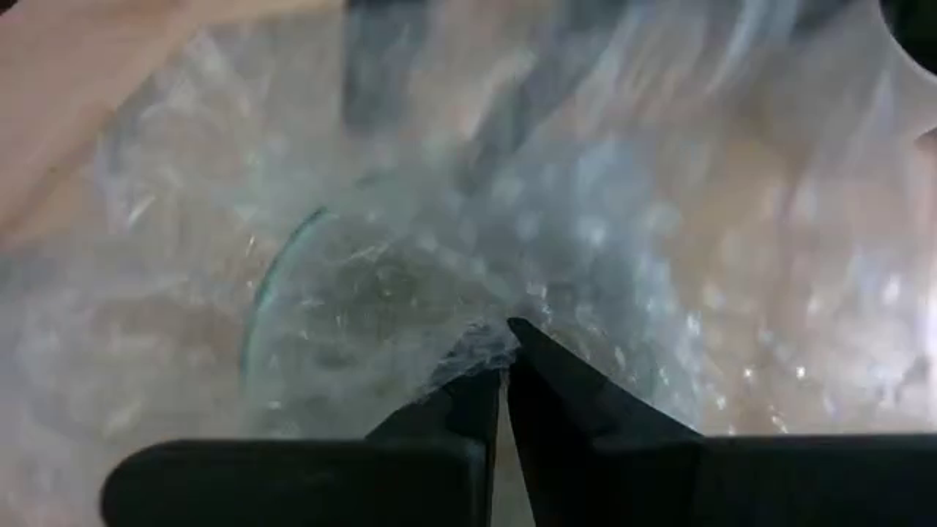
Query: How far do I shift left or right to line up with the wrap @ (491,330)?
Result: Left: 0.6 cm.
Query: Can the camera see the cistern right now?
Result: Nope.
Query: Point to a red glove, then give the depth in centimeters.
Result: I'd need a view that shows the red glove, and this one doesn't.
